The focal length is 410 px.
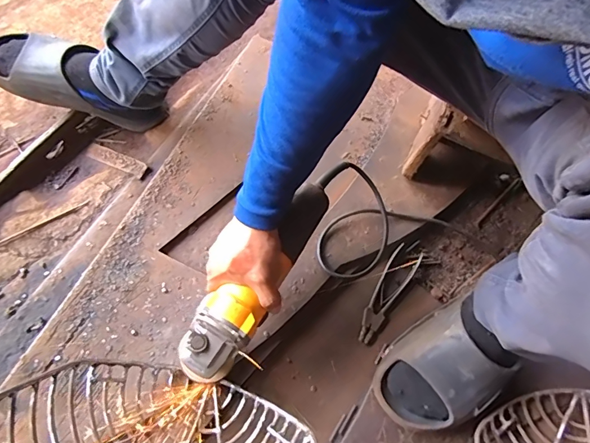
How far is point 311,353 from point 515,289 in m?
0.270

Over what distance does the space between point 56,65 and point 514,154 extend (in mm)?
624

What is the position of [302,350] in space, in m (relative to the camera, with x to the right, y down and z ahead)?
(0.009, 0.176, 0.557)

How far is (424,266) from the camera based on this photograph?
640mm

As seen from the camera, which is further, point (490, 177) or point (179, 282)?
point (490, 177)

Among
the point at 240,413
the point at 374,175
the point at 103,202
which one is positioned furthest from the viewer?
the point at 374,175

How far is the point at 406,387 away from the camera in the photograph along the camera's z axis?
51.2cm

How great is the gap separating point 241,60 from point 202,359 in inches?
20.46

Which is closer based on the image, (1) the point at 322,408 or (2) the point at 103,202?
(1) the point at 322,408

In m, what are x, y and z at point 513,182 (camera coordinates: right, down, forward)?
(0.368, -0.065, 0.712)

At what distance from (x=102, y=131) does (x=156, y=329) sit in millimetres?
371

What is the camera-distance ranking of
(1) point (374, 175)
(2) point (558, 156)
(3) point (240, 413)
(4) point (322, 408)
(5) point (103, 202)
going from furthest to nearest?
1. (1) point (374, 175)
2. (5) point (103, 202)
3. (4) point (322, 408)
4. (3) point (240, 413)
5. (2) point (558, 156)

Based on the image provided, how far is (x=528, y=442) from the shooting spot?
0.527 metres

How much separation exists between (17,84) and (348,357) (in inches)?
24.70

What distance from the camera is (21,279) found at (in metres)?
0.547

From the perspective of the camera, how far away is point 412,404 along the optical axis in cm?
50.4

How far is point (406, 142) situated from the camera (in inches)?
27.70

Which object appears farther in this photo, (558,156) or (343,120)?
(343,120)

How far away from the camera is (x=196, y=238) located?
0.591 m

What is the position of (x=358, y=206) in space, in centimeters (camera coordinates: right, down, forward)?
(9.8, -2.4, 64.5)

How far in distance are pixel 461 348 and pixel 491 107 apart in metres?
0.275

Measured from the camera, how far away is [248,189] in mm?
430

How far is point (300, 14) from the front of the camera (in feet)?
1.143
